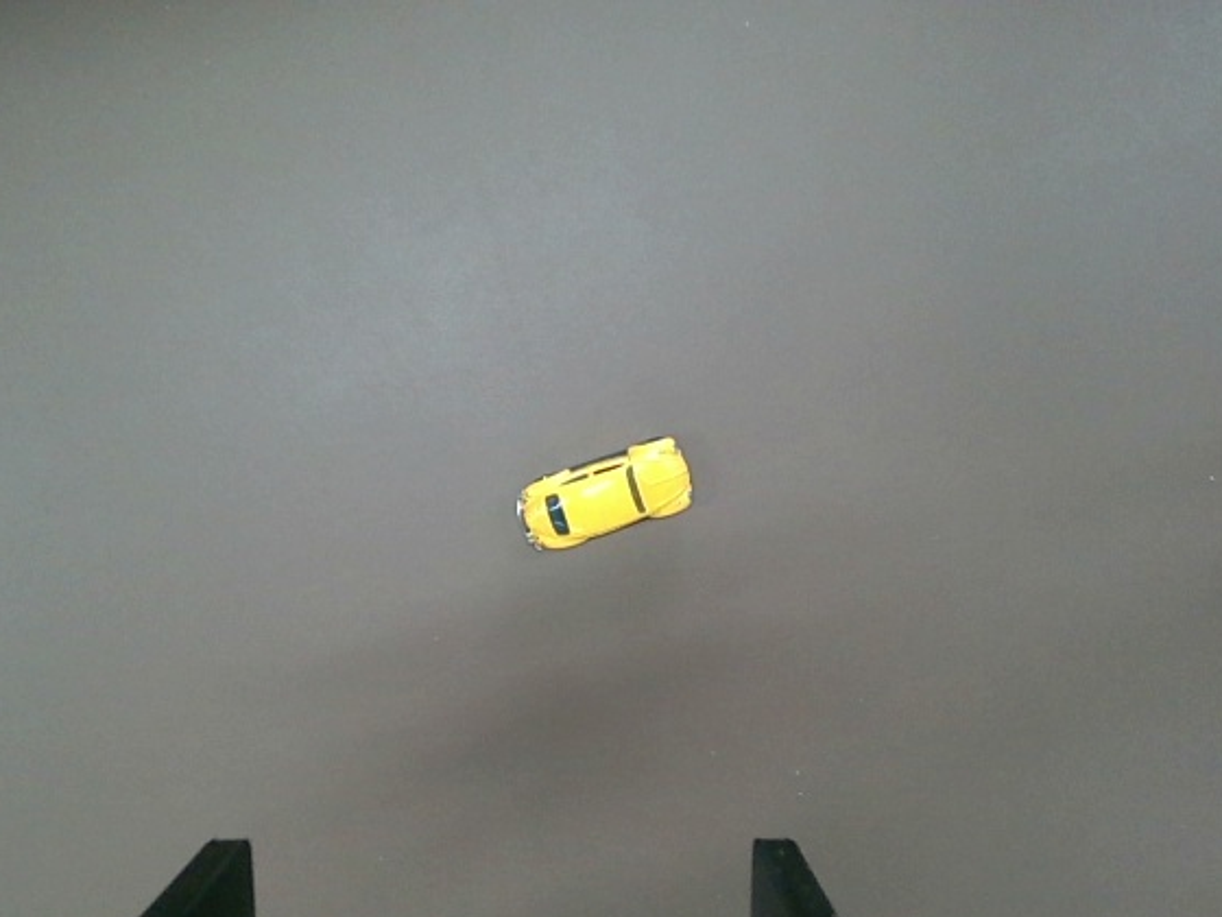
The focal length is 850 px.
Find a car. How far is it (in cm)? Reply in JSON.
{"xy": [603, 498], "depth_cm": 51.5}
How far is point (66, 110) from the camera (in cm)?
49.9
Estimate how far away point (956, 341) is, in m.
0.544
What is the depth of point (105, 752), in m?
0.556
